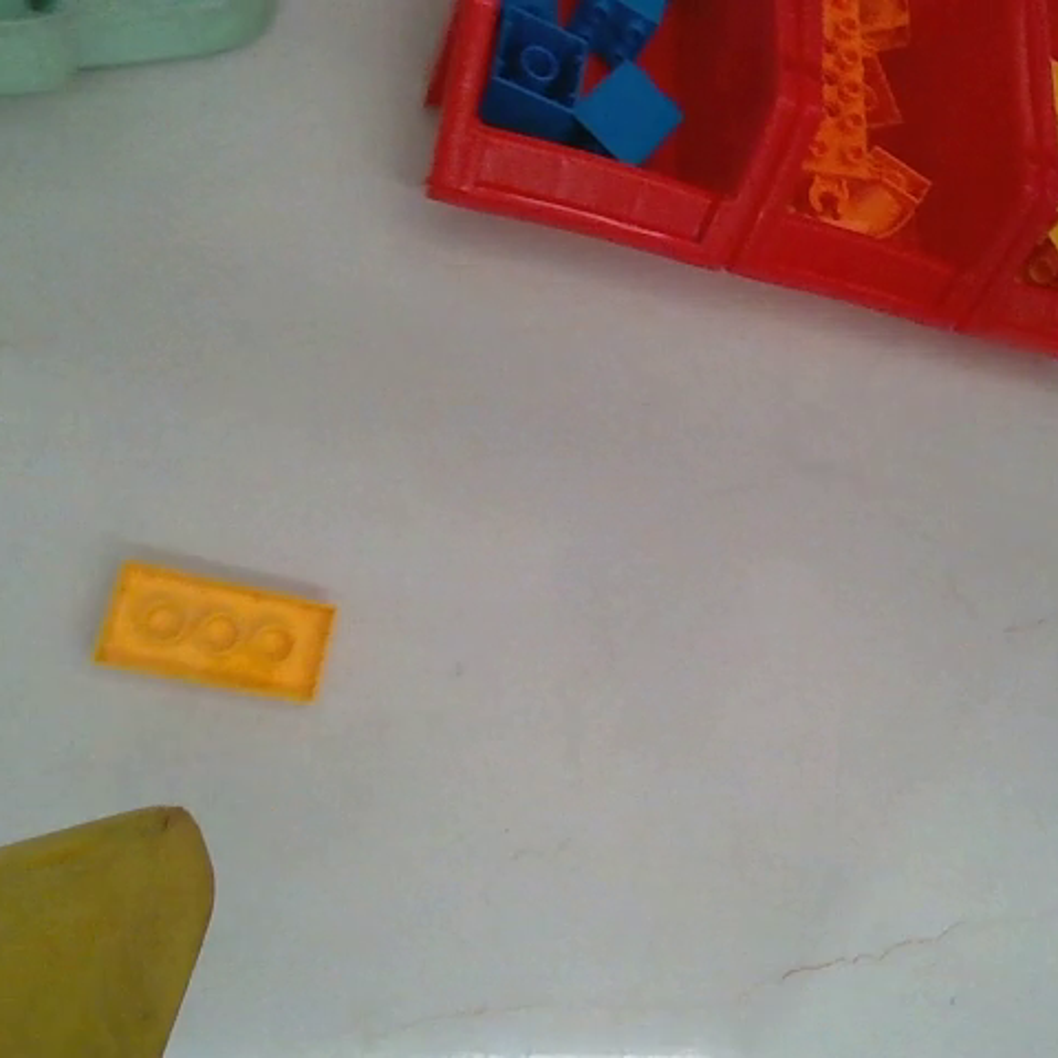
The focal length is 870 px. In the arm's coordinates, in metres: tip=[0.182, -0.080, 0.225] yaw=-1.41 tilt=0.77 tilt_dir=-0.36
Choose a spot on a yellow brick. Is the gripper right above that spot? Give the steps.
Yellow brick: at (179, 627)
Where the gripper would land: (356, 757)
Offset right in the image ≈ -0.055 m
Offset up in the image ≈ 0.040 m
Image right, in the arm's axes = (cos(yaw), sin(yaw)) = (cos(-1.41), sin(-1.41)) = (0.160, -0.987)
Image up, in the arm's axes = (-sin(yaw), cos(yaw)) = (0.987, 0.160)
Move = offset right × image right + offset up × image up = -0.055 × (0.160, -0.987) + 0.040 × (0.987, 0.160) = (0.031, 0.061) m
New position = tip + move = (0.182, -0.080) + (0.031, 0.061) = (0.213, -0.019) m
Distance to move = √(0.031² + 0.061²) = 0.068 m
Lined up (within 0.02 m)? 0.068 ≥ 0.02, so no
